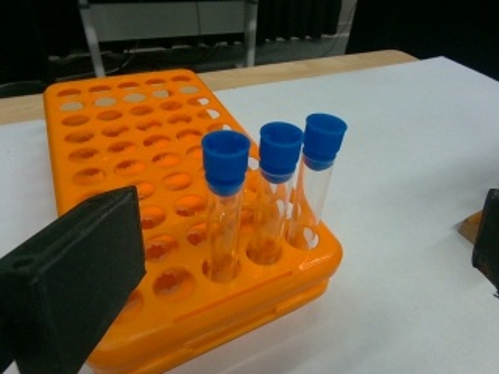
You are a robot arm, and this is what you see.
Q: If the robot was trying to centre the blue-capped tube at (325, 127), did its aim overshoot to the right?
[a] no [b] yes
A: a
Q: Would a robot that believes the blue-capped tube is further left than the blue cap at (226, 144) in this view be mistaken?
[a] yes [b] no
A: a
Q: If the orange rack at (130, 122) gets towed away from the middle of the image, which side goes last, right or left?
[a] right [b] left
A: a
